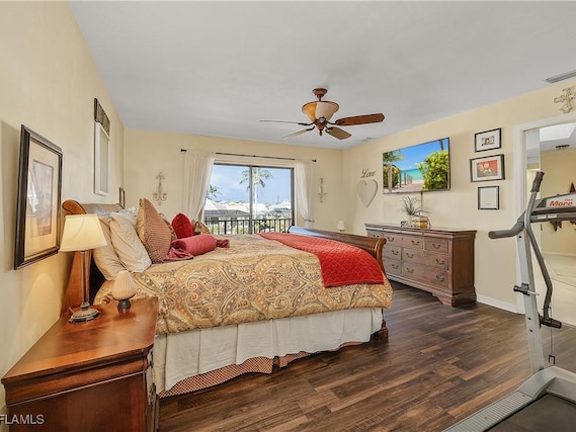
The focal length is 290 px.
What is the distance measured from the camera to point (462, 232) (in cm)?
363

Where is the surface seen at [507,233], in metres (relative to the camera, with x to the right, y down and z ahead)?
(1.28, 0.10, 1.63)

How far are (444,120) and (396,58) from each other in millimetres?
2156

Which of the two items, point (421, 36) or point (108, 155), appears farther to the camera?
point (108, 155)

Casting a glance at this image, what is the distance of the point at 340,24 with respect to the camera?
208 cm

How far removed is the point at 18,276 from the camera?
1.19 m

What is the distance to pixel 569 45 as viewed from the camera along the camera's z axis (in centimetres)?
227

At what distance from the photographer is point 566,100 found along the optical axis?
292cm

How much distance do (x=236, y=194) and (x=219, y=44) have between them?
3528 mm

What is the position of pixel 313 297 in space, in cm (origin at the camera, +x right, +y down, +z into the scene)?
(20, 65, 226)

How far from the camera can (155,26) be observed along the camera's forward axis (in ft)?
7.08

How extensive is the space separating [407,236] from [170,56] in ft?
12.2

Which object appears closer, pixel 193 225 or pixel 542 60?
pixel 542 60

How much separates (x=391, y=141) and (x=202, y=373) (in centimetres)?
473

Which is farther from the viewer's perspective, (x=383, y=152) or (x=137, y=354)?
(x=383, y=152)

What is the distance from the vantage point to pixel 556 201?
154 cm

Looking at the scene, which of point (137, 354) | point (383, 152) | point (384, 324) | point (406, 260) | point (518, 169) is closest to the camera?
point (137, 354)

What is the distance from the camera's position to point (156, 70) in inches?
112

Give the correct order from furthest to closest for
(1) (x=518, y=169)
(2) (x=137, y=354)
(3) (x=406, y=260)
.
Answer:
(3) (x=406, y=260) → (1) (x=518, y=169) → (2) (x=137, y=354)

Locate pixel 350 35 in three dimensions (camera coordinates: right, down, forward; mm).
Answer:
(490, -1400, 2216)

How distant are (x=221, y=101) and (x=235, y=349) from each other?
2.87 meters

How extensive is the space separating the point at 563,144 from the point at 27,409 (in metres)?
8.22

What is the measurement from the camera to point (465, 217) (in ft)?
13.0
